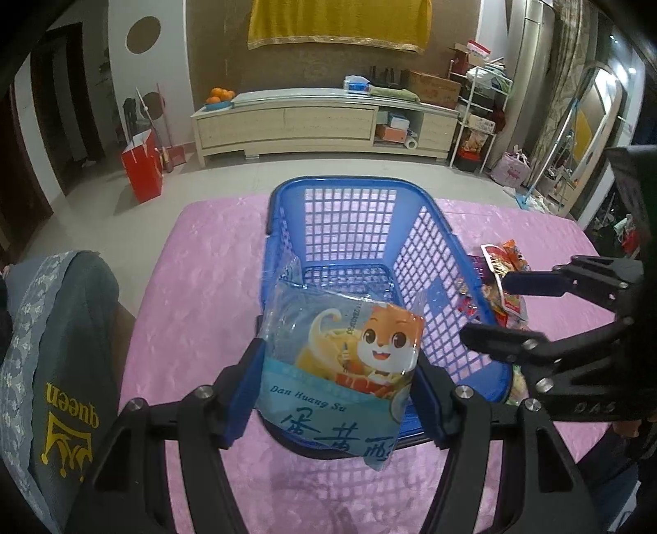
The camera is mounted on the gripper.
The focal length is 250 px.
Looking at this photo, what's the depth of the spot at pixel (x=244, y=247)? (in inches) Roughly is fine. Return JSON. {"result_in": 15}
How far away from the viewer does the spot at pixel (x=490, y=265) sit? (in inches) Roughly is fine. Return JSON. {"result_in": 14}
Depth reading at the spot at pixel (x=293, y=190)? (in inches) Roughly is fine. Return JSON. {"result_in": 10}
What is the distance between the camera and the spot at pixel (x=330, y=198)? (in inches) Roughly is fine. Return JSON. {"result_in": 11}
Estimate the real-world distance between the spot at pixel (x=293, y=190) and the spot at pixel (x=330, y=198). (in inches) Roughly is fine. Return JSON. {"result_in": 2}
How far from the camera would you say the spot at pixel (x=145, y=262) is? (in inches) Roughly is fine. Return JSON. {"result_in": 35}
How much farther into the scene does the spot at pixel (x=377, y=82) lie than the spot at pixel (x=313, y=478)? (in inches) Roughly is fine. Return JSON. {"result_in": 44}
